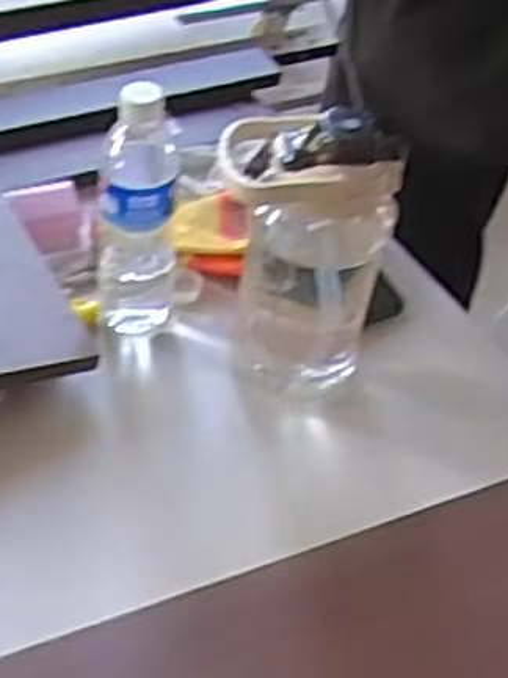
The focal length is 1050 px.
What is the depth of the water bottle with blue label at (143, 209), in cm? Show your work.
Opposite edges: (143, 81), (132, 335)
Physical span ≈ 21.2 cm
Span in pixels = √((143 − 132)² + (335 − 81)²) = 254 px
Distance from the camera = focal length × physical span ÷ span in pixels = 1050 × 21.2 ÷ 254 = 87.6 cm
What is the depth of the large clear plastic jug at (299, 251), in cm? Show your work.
Opposite edges: (290, 114), (316, 394)
Physical span ≈ 22.0 cm
Span in pixels = √((316 − 290)² + (394 − 114)²) = 281 px
Distance from the camera = focal length × physical span ÷ span in pixels = 1050 × 22.0 ÷ 281 = 82.2 cm
